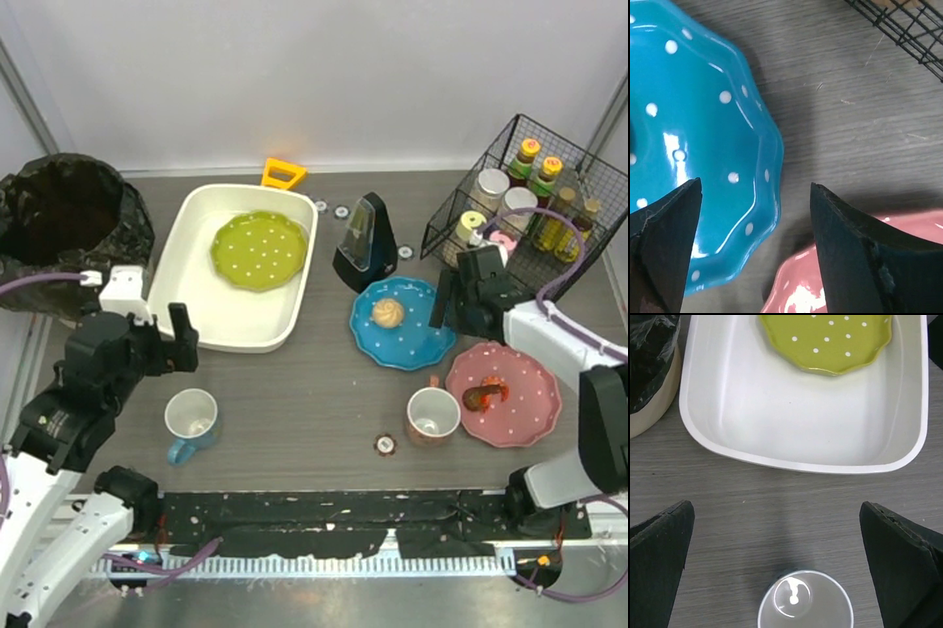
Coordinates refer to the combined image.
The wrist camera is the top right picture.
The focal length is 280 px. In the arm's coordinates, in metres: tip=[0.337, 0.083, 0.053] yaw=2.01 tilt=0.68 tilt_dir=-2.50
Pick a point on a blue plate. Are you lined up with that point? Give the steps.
Blue plate: at (677, 98)
Where the gripper would land if it went straight down: (761, 176)
Offset right in the image: about -0.053 m
Offset up in the image: about 0.046 m
Image right, in the arm's axes = (cos(yaw), sin(yaw)) = (cos(2.01), sin(2.01)) = (-0.425, 0.905)
Image up, in the arm's axes = (-sin(yaw), cos(yaw)) = (-0.905, -0.425)
Move = offset right * image right + offset up * image up = -0.053 * (-0.425, 0.905) + 0.046 * (-0.905, -0.425) = (-0.019, -0.068) m
Goal = tip + move = (0.337, 0.083) + (-0.019, -0.068) = (0.318, 0.015) m
Distance to move = sqrt((-0.019)^2 + (-0.068)^2) = 0.071 m
Lined up (within 0.02 m)? 0.071 >= 0.02, so no
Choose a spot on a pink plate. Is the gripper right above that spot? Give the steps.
Pink plate: at (932, 223)
Where the gripper would land if it went straight down: (761, 176)
Offset right in the image: about 0.103 m
Offset up in the image: about -0.027 m
Image right, in the arm's axes = (cos(yaw), sin(yaw)) = (cos(2.01), sin(2.01)) = (-0.425, 0.905)
Image up, in the arm's axes = (-sin(yaw), cos(yaw)) = (-0.905, -0.425)
Move = offset right * image right + offset up * image up = 0.103 * (-0.425, 0.905) + (-0.027) * (-0.905, -0.425) = (-0.019, 0.105) m
Goal = tip + move = (0.337, 0.083) + (-0.019, 0.105) = (0.318, 0.188) m
Distance to move = sqrt((-0.019)^2 + 0.105^2) = 0.107 m
Lined up (within 0.02 m)? 0.107 >= 0.02, so no
